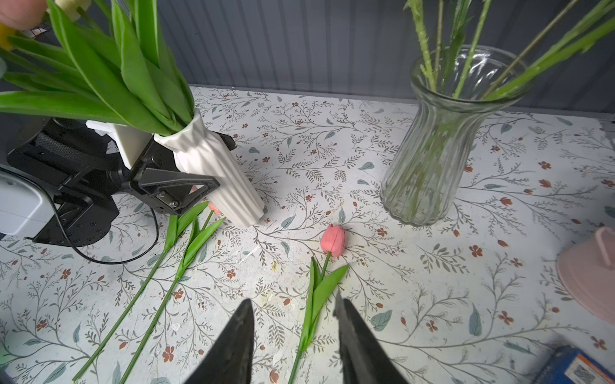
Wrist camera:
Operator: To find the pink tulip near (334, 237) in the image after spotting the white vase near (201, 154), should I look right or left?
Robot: Right
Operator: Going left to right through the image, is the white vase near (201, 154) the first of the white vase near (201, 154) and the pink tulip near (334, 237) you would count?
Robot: Yes
